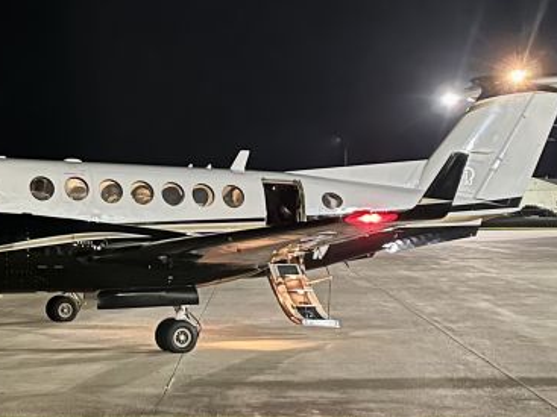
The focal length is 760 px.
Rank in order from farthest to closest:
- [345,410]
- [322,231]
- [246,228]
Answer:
[246,228] > [322,231] > [345,410]

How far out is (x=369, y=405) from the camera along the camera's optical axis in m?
7.97

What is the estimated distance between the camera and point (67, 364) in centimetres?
1009

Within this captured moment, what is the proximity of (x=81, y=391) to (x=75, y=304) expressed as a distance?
6.29 meters

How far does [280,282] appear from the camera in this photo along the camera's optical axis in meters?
11.7

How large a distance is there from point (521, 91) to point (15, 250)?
32.7ft

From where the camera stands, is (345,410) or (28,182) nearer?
(345,410)

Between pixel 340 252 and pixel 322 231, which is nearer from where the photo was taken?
pixel 322 231

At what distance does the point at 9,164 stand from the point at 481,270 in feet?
63.0

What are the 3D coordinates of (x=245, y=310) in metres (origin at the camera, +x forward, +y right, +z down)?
(16.39, -0.73, 2.21)

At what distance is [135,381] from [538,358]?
563cm

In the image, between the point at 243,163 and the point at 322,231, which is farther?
the point at 243,163

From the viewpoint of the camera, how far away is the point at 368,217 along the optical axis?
9.90 meters

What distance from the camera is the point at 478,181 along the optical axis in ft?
48.8

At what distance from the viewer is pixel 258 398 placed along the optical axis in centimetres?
825

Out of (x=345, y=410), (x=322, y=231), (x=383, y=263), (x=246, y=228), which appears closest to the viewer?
(x=345, y=410)

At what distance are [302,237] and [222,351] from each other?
2.26 m

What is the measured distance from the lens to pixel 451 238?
14321 millimetres

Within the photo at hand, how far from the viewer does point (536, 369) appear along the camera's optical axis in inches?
397

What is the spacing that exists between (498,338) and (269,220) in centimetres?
424

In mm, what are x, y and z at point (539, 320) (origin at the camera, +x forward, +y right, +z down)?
(14723, 4929, 2133)

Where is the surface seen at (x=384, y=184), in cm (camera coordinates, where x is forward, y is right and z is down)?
(1544, 213, -49)

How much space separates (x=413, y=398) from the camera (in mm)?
8350
